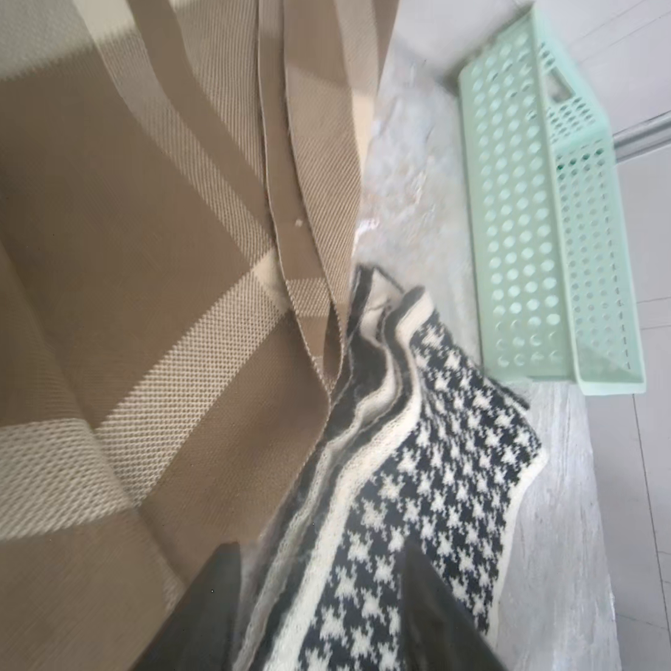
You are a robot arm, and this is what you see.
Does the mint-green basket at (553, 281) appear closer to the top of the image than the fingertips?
yes
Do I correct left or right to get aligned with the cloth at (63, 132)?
left
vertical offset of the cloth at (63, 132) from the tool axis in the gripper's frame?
up 76 mm
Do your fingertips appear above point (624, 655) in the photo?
yes
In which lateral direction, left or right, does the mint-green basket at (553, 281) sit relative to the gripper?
right
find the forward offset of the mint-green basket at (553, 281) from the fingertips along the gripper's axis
253 mm
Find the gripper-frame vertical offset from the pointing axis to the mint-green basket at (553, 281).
down 43 mm
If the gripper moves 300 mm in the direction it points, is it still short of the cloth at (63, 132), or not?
no
